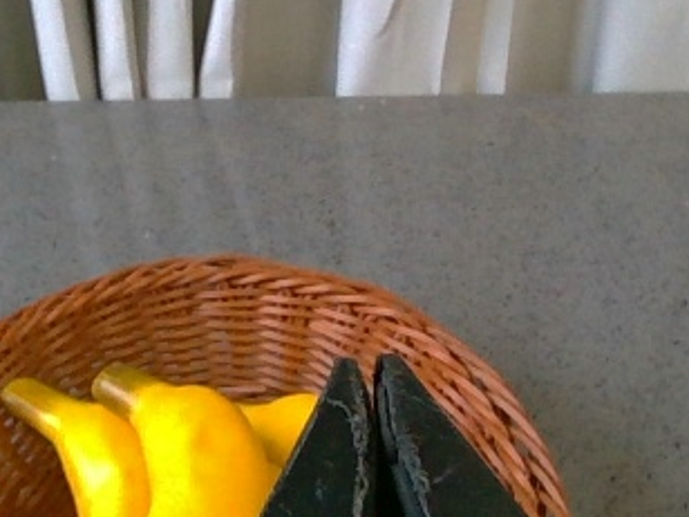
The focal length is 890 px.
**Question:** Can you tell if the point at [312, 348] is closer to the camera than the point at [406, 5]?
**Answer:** Yes.

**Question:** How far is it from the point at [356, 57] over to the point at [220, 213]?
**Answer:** Approximately 0.164 metres.

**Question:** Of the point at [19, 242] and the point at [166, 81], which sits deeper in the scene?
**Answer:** The point at [166, 81].

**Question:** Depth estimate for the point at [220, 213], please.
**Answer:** Approximately 0.521 metres.

